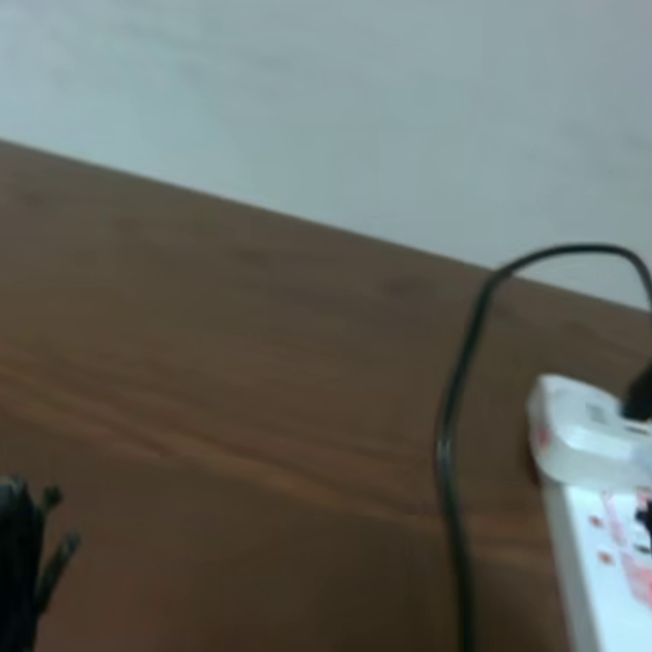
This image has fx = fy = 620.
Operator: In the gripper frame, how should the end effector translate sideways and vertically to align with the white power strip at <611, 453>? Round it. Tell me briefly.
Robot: Move 14 centimetres to the right and 13 centimetres down.
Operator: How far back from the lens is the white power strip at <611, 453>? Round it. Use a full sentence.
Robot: From the viewpoint of this photo, the white power strip at <611, 453> is 32 centimetres away.
